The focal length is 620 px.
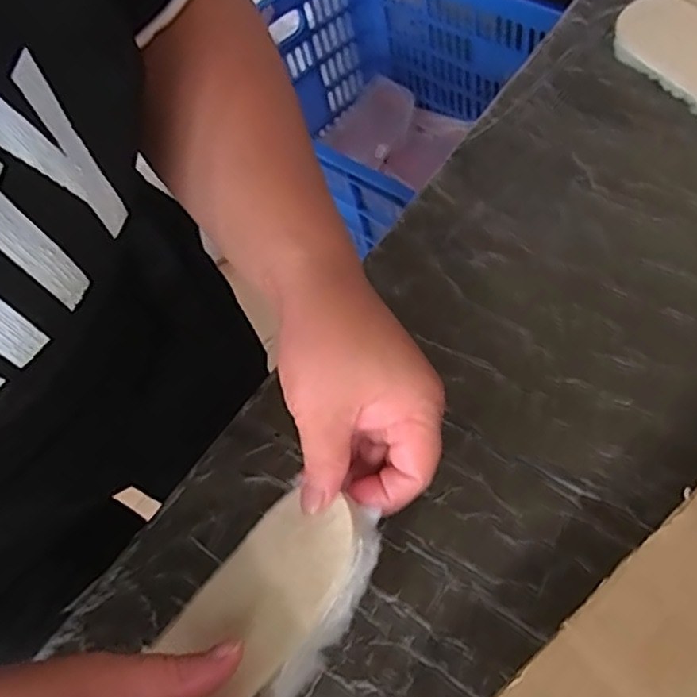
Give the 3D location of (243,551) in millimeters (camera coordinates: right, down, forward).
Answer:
(-50, 100, 310)

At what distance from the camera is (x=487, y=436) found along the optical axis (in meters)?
0.35

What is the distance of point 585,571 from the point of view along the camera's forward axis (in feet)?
0.98

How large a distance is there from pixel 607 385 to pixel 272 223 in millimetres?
212

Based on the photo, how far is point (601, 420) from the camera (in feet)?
1.12

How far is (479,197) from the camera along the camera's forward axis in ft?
1.45

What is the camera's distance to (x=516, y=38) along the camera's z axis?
94.7cm

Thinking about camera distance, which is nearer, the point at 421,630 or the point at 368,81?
the point at 421,630

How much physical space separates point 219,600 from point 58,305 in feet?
0.49

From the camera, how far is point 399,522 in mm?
335

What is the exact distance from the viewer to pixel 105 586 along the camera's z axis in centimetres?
34.7

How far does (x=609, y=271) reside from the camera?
392 mm

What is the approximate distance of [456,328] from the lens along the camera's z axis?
1.299 ft

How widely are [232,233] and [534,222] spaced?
213 mm

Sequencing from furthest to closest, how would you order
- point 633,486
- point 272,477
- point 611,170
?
1. point 611,170
2. point 272,477
3. point 633,486

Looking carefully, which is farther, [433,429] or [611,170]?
[611,170]

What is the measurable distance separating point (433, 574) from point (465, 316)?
0.17 meters

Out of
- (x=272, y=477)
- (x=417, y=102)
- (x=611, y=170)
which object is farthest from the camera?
(x=417, y=102)

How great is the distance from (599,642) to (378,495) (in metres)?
0.12

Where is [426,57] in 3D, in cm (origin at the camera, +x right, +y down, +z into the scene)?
(14.4, -50.9, 110.8)

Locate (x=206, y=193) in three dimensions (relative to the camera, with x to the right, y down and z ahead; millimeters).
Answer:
(-68, -76, 327)

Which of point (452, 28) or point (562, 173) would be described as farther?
point (452, 28)
